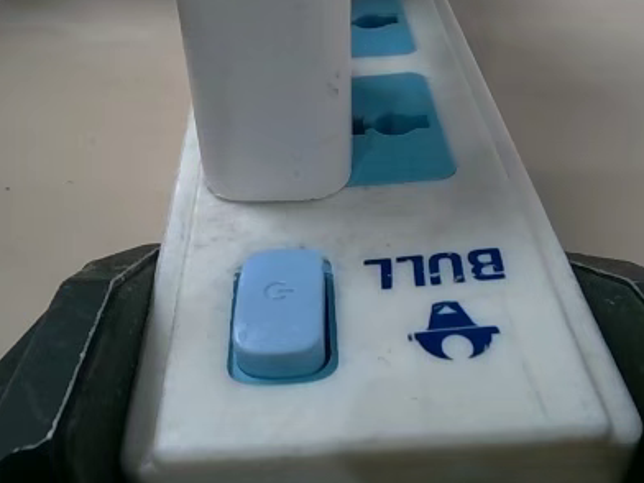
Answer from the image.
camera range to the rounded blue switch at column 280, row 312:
8 cm
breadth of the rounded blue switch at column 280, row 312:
1 cm
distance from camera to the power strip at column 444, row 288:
8 cm
